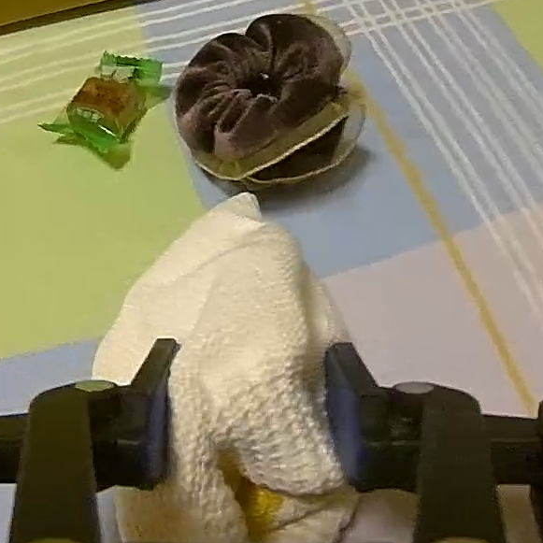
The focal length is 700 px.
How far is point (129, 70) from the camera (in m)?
0.253
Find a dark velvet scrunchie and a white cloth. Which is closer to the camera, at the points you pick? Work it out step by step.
Dark velvet scrunchie: pixel (253, 85), depth ≈ 22.5 cm
White cloth: pixel (232, 292), depth ≈ 14.2 cm
Comparison: 14.2 < 22.5
Closer to the camera: white cloth
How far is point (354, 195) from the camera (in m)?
0.233
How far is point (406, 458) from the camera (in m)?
0.097
